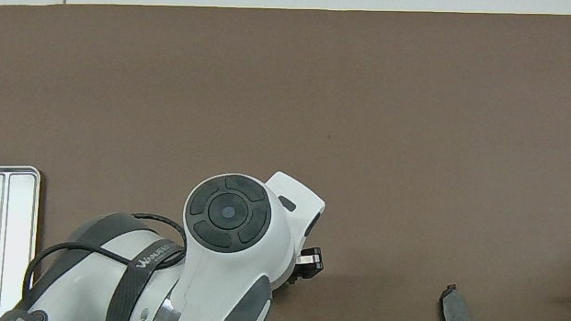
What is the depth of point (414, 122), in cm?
90.5
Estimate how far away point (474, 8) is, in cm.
93.5
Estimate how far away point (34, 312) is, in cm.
49.3
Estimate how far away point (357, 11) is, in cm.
92.9
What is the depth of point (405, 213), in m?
0.889
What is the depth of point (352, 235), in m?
0.886
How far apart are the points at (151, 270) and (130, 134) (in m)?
0.428
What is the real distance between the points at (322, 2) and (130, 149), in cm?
35.5
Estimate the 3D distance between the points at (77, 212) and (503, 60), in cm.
65.0
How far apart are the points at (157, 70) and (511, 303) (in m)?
0.606
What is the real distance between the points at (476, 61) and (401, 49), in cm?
11.2
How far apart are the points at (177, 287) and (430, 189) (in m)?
0.476
